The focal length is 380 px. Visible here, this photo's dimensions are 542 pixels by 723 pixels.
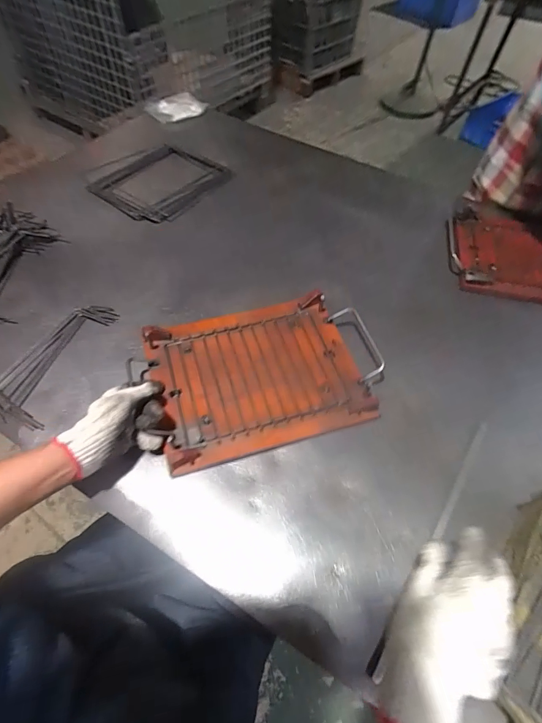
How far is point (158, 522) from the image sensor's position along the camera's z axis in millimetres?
452

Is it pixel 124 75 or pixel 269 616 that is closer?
pixel 269 616

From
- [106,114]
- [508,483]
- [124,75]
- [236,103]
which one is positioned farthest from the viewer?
[236,103]

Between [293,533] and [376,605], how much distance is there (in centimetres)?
12.0

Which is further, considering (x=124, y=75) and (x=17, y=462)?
(x=124, y=75)

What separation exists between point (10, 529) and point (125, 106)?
2062mm

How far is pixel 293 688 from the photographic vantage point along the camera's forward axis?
85.9cm

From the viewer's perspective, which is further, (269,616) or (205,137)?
(205,137)

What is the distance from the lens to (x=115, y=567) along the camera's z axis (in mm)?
514

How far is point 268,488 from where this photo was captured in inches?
19.00

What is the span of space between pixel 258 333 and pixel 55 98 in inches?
98.60

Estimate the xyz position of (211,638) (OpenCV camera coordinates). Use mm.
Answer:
(-83, 385, 477)

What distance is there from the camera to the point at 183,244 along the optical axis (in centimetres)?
78.3

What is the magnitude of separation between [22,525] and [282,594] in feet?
3.339

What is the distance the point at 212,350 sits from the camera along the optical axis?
60.0cm

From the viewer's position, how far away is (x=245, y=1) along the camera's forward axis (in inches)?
80.28

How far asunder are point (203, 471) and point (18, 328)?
1.325 feet

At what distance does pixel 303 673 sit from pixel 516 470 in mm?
782

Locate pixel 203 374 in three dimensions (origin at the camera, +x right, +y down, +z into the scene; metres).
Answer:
(-0.105, 0.025, 0.575)

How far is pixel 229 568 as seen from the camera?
1.398 feet

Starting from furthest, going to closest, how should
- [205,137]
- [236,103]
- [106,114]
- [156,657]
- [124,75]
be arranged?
[236,103], [106,114], [124,75], [205,137], [156,657]

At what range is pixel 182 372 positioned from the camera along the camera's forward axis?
1.888 ft

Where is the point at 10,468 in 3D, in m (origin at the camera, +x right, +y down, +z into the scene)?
(-0.278, 0.118, 0.386)
